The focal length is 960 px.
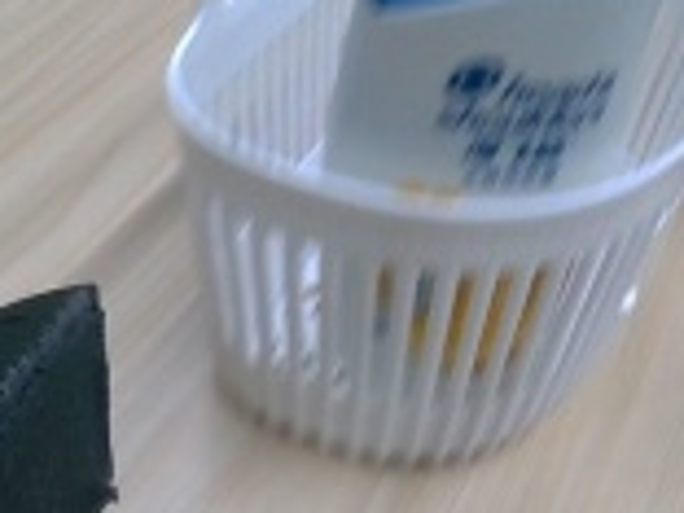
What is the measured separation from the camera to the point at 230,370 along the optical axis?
0.25 m

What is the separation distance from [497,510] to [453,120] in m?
0.12

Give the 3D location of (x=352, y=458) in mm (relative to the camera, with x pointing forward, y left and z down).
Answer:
(256, -3, 54)

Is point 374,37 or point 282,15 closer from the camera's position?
point 374,37

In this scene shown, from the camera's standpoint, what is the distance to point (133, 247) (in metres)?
0.31

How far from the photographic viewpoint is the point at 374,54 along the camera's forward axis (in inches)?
7.01

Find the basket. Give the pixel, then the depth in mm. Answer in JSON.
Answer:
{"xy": [458, 348], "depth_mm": 216}

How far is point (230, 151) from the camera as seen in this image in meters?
0.19

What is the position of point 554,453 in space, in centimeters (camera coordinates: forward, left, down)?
(26.0, -5.9, 5.4)

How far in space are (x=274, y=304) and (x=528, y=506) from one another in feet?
0.29

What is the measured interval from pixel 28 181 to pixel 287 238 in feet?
0.52

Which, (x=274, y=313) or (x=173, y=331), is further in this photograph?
(x=173, y=331)

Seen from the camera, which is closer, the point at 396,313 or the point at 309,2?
the point at 396,313

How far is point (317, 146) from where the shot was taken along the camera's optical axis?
282 mm

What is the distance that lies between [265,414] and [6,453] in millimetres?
186

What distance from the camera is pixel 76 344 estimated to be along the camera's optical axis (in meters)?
0.09

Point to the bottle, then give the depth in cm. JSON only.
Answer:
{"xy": [510, 41], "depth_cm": 16.8}

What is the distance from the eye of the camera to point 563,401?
10.73 inches

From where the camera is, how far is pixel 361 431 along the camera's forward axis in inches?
9.63
